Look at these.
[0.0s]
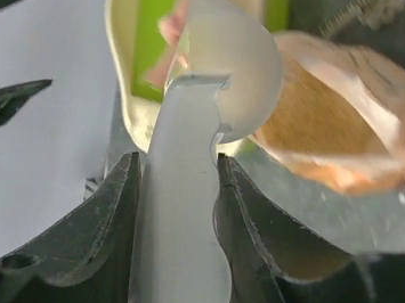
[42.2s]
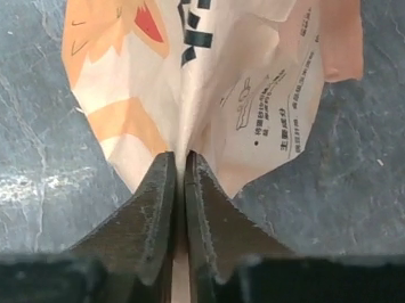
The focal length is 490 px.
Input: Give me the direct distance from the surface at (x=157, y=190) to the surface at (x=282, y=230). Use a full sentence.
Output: Taking depth into account, the surface at (x=157, y=190) and the surface at (x=282, y=230) are 213 millimeters apart.
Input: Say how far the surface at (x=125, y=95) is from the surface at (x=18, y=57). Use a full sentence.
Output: The distance separating the surface at (x=125, y=95) and the surface at (x=18, y=57) is roughly 126 millimeters.
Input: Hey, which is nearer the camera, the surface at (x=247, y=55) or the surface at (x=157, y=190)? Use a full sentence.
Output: Of the surface at (x=247, y=55) and the surface at (x=157, y=190), the camera is closer to the surface at (x=157, y=190).
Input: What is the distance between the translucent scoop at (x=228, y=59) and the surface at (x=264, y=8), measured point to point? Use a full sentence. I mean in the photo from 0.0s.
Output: The straight-line distance between the translucent scoop at (x=228, y=59) and the surface at (x=264, y=8) is 410 millimeters.
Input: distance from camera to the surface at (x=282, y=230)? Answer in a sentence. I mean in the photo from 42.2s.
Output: The distance between the camera and the surface at (x=282, y=230) comes out to 311 millimeters.
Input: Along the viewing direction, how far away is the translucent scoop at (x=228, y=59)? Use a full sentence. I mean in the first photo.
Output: From the lens, the translucent scoop at (x=228, y=59) is about 187 millimeters away.
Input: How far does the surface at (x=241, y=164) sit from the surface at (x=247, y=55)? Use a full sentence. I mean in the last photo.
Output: From the surface at (x=247, y=55) to the surface at (x=241, y=164) it is 60 millimeters.
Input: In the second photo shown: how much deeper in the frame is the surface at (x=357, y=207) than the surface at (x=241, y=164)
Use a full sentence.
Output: The surface at (x=357, y=207) is more remote from the camera than the surface at (x=241, y=164) by 124 millimeters.
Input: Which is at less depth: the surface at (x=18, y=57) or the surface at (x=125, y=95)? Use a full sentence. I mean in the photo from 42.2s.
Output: In the comparison between the surface at (x=18, y=57) and the surface at (x=125, y=95), the closer to the camera is the surface at (x=125, y=95).
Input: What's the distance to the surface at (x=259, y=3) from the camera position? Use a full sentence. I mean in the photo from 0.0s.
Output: The range from the camera to the surface at (x=259, y=3) is 558 millimeters.
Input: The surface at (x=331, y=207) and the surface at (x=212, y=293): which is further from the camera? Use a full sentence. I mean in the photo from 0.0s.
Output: Between the surface at (x=331, y=207) and the surface at (x=212, y=293), the object deeper in the scene is the surface at (x=331, y=207).
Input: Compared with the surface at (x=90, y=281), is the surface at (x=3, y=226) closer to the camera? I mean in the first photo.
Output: no
